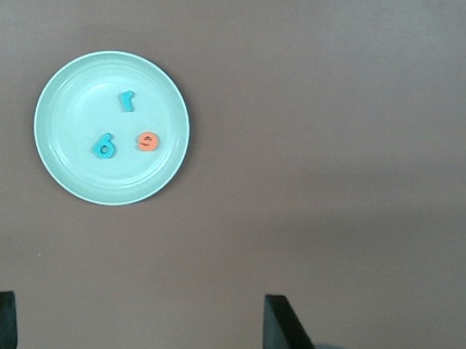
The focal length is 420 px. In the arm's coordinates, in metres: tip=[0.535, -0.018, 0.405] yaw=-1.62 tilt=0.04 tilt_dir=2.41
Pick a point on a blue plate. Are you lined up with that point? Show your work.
Blue plate: at (107, 108)
Spot straight below the gripper: (167, 152)
Error right in the picture ≈ -0.079 m
Error up in the picture ≈ 0.058 m
Picture right, in the arm's axes = (cos(yaw), sin(yaw)) = (cos(-1.62), sin(-1.62)) = (-0.049, -0.999)
Picture up, in the arm's axes = (-sin(yaw), cos(yaw)) = (0.999, -0.049)
Move = error right × picture right + error up × picture up = -0.079 × (-0.049, -0.999) + 0.058 × (0.999, -0.049) = (0.062, 0.076) m
New position = tip + move = (0.535, -0.018) + (0.062, 0.076) = (0.597, 0.058) m
Distance to move = √(0.062² + 0.076²) = 0.098 m
Lined up (within 0.02 m)? 0.098 ≥ 0.02, so no
